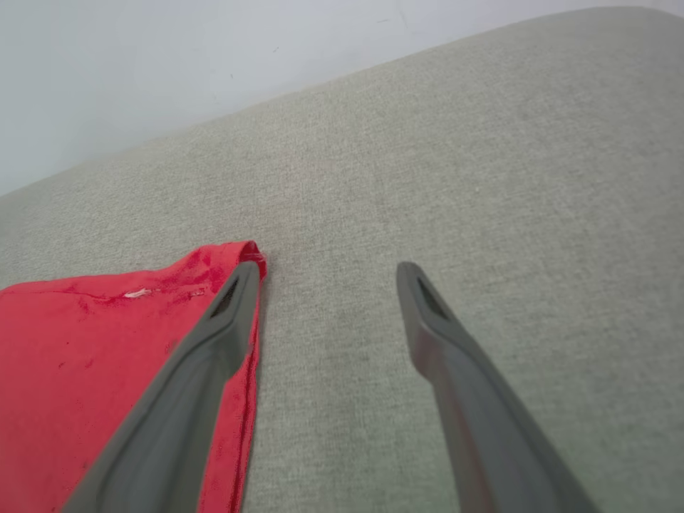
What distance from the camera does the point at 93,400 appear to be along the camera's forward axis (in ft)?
0.528

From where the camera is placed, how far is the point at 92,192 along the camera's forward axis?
29.8 centimetres

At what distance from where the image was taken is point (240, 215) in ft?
0.707

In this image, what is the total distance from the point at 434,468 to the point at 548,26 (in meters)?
0.333

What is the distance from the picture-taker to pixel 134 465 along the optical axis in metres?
0.053

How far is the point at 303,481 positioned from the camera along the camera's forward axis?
0.127m

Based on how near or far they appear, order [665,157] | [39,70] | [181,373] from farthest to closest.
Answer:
1. [39,70]
2. [665,157]
3. [181,373]

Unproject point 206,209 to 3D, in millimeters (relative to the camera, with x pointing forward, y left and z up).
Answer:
(229, 92, 32)

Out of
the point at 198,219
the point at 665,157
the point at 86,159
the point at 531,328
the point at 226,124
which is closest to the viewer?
the point at 531,328

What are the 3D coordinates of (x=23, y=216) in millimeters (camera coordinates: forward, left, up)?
(310, 309, 39)

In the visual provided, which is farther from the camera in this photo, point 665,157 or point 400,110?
point 400,110

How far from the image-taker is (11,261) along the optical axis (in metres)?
0.259

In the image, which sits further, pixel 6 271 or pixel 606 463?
pixel 6 271

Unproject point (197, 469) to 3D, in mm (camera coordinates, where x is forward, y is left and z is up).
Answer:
(63, 27, -40)

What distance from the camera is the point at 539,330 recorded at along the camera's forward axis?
0.138 meters

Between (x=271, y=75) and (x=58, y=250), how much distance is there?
1.143 ft

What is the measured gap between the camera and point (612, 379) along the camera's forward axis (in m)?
0.124

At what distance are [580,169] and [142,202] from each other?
28.5cm

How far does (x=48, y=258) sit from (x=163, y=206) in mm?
101

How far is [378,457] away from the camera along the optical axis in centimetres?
12.6

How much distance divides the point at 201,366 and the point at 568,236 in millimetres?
160

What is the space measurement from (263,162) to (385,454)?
0.198 metres

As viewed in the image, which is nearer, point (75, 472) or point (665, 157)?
point (75, 472)
